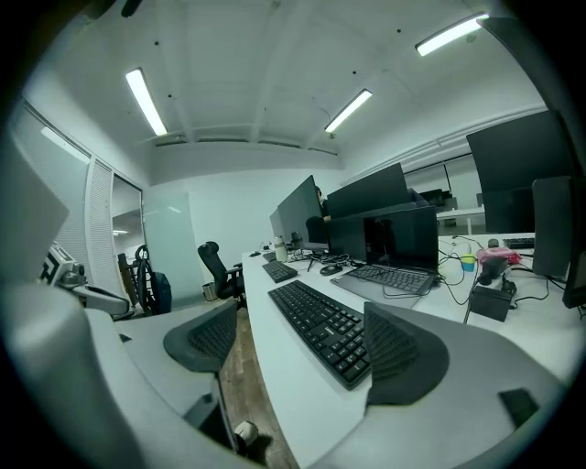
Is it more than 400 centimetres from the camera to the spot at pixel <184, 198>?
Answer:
no
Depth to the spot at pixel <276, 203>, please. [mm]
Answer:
3190 millimetres
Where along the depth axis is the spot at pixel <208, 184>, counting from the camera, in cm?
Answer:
259.9 centimetres
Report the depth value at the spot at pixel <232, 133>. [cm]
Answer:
284.1 centimetres
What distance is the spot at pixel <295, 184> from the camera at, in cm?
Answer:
345.8 centimetres
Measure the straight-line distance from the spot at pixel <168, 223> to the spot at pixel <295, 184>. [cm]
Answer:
302.5 centimetres
